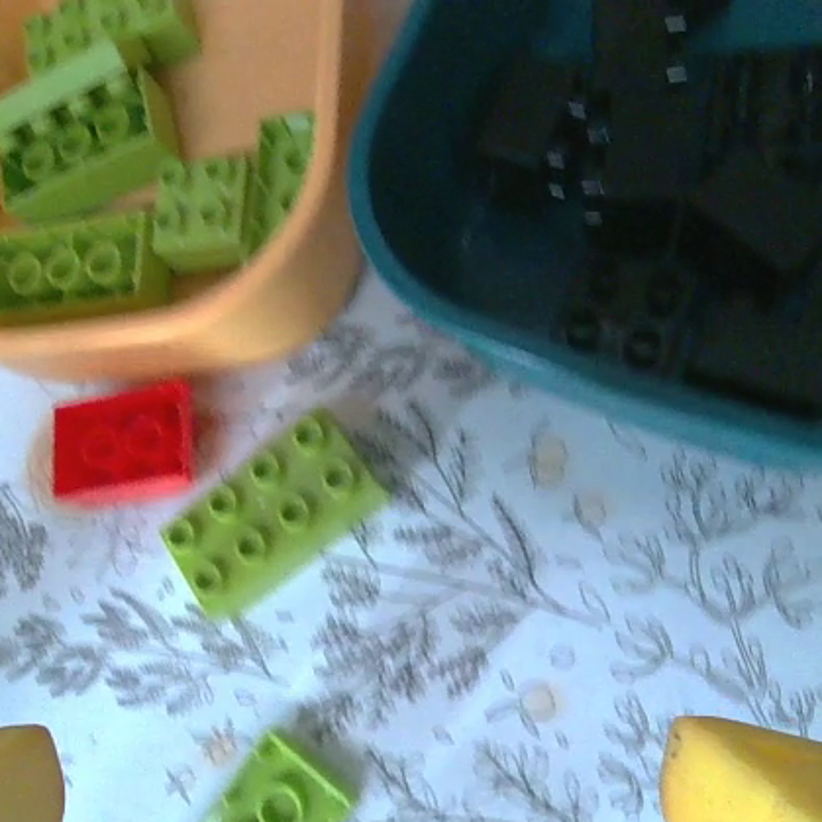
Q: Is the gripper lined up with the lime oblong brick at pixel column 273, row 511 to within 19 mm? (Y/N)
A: N
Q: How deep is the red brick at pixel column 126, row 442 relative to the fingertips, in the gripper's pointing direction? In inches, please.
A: Roughly 6.0 in.
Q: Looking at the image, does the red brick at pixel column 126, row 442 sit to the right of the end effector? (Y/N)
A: N
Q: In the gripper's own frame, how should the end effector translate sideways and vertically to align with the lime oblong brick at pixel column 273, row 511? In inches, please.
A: Left by 0.9 in; down by 1.3 in.
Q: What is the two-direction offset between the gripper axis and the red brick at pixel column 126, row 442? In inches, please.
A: Left by 2.8 in; down by 0.9 in.
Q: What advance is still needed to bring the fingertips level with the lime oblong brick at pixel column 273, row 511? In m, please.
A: Roughly 0.127 m.
